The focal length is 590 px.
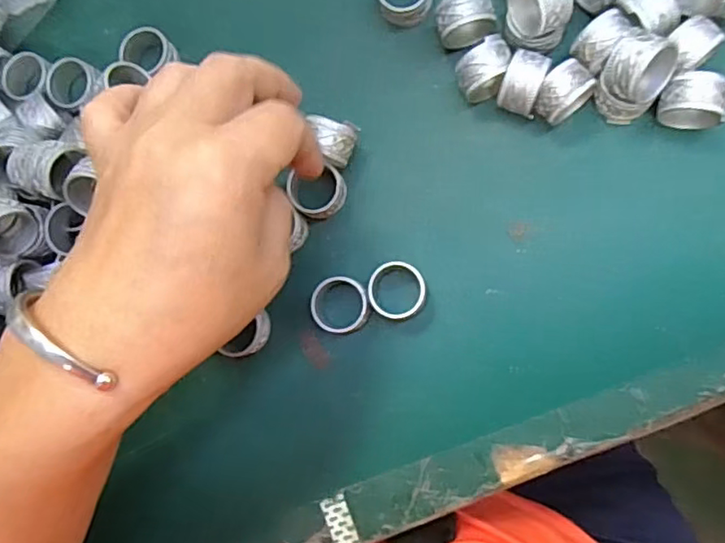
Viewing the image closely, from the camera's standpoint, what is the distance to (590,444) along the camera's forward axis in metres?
0.275

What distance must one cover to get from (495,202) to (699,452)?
85.8 centimetres

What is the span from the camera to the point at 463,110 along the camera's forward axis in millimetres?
296

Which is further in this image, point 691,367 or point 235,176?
point 691,367

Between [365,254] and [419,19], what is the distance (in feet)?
0.408

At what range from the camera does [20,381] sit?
183 millimetres

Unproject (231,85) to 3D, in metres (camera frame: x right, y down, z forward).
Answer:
(-0.046, -0.065, 0.204)

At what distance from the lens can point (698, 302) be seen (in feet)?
0.900

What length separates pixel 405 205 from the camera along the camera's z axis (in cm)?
29.4

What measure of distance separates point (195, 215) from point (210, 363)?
148mm

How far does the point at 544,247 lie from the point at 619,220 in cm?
3.8

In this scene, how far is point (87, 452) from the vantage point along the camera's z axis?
0.191 m

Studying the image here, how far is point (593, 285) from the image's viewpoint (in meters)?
0.284

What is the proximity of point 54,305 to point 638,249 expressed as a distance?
0.822 ft

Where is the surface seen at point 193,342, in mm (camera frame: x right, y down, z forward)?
(-55, 23, 190)

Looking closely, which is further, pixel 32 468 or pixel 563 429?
pixel 563 429

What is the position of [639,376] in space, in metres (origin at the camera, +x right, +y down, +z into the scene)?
(0.130, 0.049, 0.276)

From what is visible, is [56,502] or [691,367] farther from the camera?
[691,367]

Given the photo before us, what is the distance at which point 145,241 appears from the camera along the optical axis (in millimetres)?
179

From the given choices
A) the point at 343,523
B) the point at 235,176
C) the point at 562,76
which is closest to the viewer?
the point at 235,176

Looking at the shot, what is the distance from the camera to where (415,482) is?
0.288 m

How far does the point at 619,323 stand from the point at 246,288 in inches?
7.19

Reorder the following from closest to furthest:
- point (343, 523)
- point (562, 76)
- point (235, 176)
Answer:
point (235, 176), point (562, 76), point (343, 523)
